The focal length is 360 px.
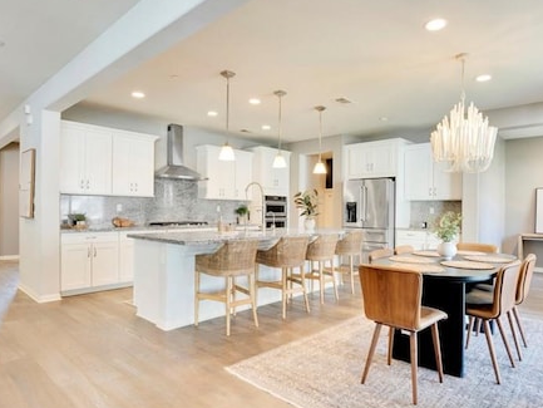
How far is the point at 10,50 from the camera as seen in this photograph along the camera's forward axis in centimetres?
365

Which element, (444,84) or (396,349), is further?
(444,84)

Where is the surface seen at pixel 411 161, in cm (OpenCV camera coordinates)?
(258, -77, 646)

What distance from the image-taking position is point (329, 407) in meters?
2.18

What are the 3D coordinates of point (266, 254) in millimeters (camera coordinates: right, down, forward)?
(-50, 576, 4091)

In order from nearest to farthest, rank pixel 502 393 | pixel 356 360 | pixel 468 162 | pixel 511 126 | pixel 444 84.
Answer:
pixel 502 393, pixel 356 360, pixel 468 162, pixel 444 84, pixel 511 126

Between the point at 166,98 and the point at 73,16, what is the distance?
7.06ft

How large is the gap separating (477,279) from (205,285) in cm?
276

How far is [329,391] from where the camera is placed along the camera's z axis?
237 cm

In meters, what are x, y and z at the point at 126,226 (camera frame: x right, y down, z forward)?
(-2.29, 0.36, 5.80)

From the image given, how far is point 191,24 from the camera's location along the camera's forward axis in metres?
2.46

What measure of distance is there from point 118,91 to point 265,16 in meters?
2.79

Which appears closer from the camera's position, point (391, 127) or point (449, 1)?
point (449, 1)

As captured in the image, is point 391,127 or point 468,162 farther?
point 391,127

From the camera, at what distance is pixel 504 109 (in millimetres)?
5221

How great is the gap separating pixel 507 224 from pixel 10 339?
804 cm

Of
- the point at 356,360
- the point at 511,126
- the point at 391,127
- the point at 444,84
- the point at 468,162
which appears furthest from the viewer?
the point at 391,127

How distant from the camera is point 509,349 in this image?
9.12ft

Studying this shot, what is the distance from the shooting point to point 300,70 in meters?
3.95

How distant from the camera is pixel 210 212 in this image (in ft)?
24.2

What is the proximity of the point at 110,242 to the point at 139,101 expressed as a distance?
2.11 metres

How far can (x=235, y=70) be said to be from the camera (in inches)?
157

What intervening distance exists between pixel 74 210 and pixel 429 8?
5.59 meters
